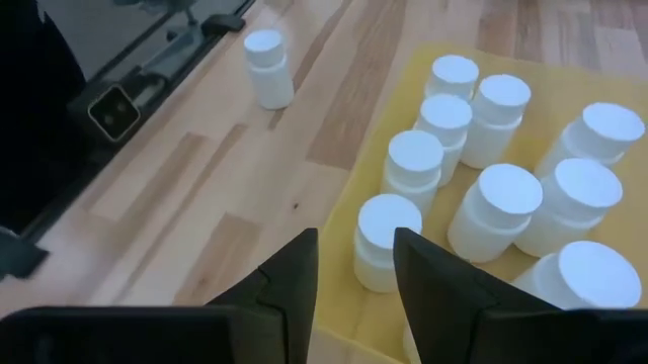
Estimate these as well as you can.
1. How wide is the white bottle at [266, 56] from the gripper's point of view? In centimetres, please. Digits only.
3.6
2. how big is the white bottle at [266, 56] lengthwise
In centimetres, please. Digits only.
7.6
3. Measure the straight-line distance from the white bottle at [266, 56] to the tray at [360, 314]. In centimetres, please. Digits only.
23.3
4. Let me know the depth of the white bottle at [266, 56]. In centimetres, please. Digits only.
29.9
